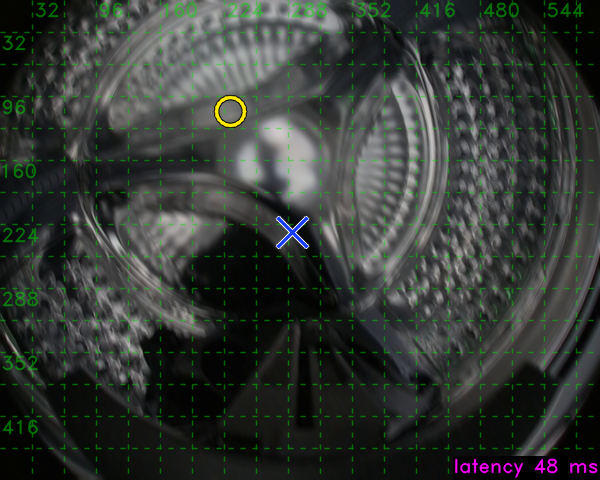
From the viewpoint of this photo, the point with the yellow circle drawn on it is 100 mm away.
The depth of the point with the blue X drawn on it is 157 mm.
